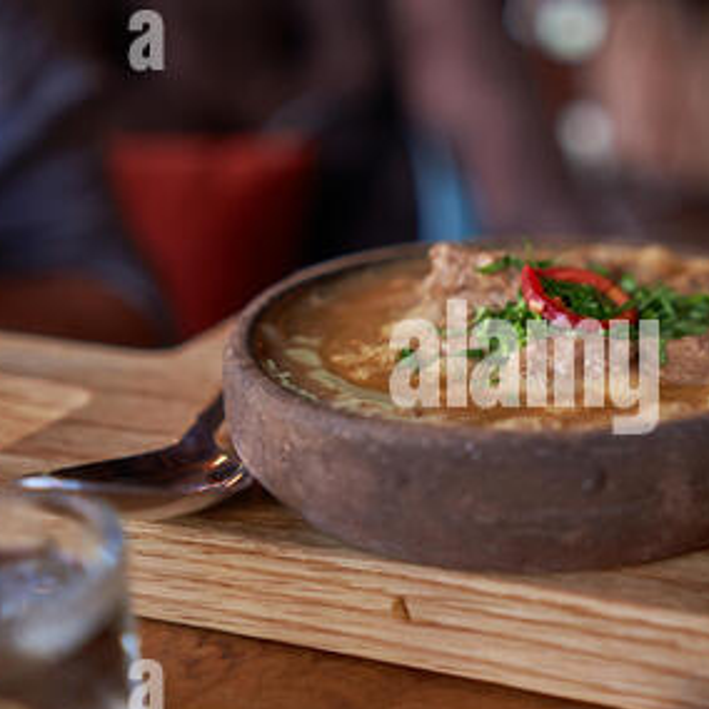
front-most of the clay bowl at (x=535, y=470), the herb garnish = the clay bowl
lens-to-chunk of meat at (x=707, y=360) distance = 18 inches
